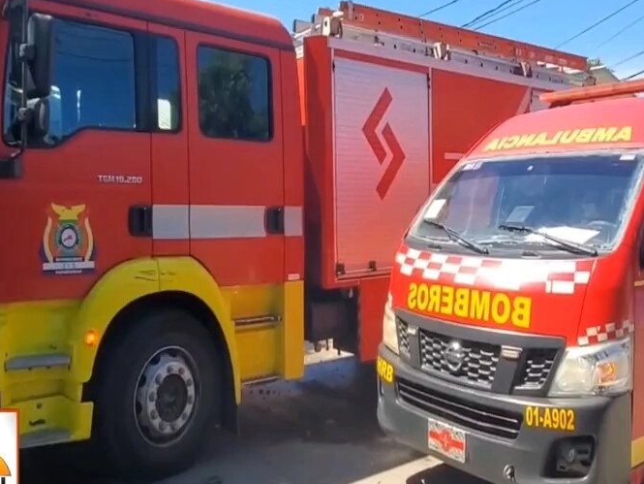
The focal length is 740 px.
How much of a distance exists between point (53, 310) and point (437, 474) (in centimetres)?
282

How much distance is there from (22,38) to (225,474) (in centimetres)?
318

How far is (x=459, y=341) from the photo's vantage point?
4109mm

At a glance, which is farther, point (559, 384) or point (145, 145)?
point (145, 145)

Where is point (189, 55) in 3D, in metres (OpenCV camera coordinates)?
(-0.93, -1.30, 5.16)

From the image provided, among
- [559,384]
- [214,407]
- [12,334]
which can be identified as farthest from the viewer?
[214,407]

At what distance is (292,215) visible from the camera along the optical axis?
19.1 ft

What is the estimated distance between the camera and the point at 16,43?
175 inches

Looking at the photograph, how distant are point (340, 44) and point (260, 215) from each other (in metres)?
1.63

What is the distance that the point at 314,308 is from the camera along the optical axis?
6.27m

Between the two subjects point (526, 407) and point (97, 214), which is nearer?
point (526, 407)

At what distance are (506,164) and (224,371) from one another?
2.48 metres

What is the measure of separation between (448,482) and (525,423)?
5.01 feet

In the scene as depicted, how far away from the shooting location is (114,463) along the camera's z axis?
4.83m

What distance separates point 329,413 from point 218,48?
3454 millimetres

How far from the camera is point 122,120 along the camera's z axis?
484 cm

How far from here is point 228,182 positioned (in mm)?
5363

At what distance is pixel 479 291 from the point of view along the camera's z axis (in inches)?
159

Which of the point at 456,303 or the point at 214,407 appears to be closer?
the point at 456,303

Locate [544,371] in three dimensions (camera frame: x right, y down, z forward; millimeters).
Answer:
(1121, 649, 3740)

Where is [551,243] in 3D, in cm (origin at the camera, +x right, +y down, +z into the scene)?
(124, 1, 403)

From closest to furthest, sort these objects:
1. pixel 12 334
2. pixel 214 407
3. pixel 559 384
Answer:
pixel 559 384 → pixel 12 334 → pixel 214 407

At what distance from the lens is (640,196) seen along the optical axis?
13.2ft
